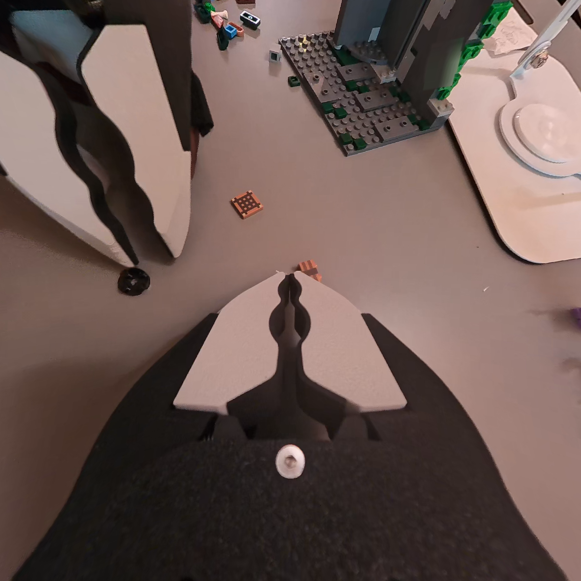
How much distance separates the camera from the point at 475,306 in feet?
0.55

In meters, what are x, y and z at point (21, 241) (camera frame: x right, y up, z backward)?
(-0.155, 0.028, -0.140)

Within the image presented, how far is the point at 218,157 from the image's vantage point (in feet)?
0.57

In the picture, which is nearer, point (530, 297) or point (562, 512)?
point (562, 512)

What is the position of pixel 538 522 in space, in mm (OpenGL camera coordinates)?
(138, -129, -136)

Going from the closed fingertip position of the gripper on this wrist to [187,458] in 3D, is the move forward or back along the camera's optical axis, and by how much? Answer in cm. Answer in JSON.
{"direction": "back", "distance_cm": 9.4}

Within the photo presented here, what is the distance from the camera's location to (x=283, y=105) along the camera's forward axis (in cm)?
19.6

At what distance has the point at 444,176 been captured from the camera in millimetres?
198

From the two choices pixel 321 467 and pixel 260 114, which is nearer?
pixel 321 467

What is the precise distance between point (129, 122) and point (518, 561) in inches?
6.49

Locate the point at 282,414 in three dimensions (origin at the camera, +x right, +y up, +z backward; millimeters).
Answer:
(-4, -68, -134)

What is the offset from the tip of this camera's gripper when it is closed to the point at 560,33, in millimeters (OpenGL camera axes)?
(312, 288, -137)

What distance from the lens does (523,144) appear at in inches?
8.21

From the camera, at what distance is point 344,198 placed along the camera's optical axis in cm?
17.9

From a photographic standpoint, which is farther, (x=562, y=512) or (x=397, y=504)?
(x=562, y=512)

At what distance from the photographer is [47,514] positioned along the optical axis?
110 mm

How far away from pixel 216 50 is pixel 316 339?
25.6 centimetres

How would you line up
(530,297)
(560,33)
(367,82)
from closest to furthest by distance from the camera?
(530,297) → (367,82) → (560,33)

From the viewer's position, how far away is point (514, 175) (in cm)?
20.3

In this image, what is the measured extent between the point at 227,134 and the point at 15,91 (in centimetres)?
11.6

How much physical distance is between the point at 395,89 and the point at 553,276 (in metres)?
0.20

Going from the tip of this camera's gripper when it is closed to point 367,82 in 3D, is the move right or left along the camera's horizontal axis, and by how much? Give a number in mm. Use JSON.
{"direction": "right", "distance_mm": 66}

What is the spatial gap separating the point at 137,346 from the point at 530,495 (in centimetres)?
23.7

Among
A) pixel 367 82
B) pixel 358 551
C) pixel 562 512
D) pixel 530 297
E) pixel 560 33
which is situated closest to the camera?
pixel 358 551

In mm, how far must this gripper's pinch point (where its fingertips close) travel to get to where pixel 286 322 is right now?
28

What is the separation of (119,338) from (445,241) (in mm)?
223

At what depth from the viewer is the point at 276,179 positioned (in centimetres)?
17.6
